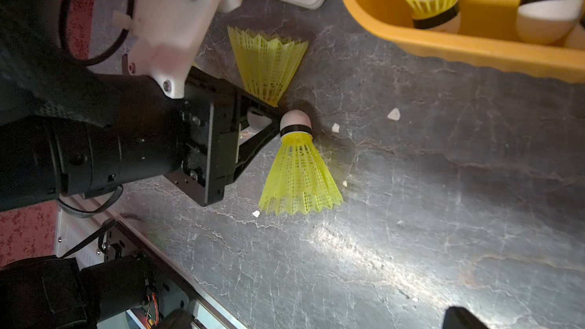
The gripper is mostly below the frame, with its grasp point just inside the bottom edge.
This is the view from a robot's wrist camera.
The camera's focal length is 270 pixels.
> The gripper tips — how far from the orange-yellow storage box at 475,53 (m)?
It measures 0.123 m.
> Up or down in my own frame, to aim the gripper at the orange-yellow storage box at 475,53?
You'd move up.
